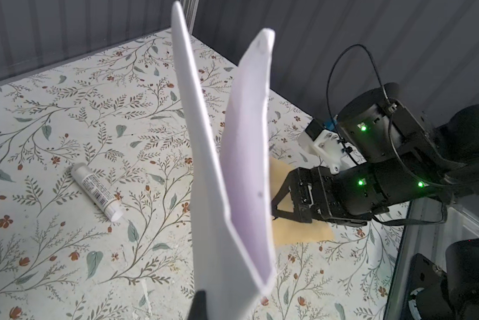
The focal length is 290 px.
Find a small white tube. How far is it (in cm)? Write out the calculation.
Pixel: (84, 176)
Opposite edges: (74, 164), (120, 218)
Apparent size = √((120 − 74)² + (218 − 164)²) = 71 px
Physical size ≈ 10.4 cm
Depth = focal length × physical size / apparent size = 290 × 10.4 / 71 = 42.5 cm
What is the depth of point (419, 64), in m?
0.57
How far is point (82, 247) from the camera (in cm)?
38.6
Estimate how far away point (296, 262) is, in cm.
45.0
